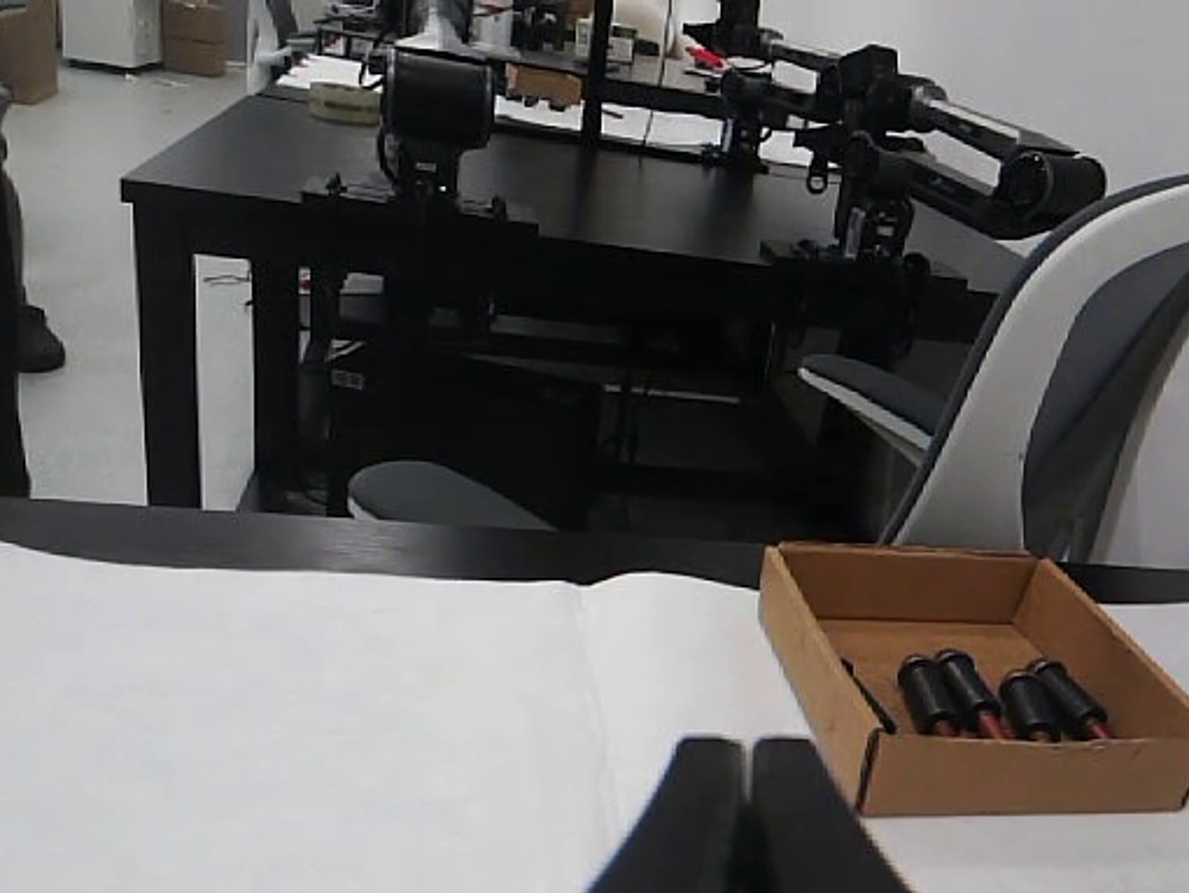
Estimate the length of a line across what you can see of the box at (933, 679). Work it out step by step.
True size ~ 16.6 cm
Opposite edges: (789, 679), (1171, 679)
Size in pixels = 1171 - 789 = 382 px
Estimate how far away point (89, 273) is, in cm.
285.5
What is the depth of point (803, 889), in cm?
8.6
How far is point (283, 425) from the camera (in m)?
2.006
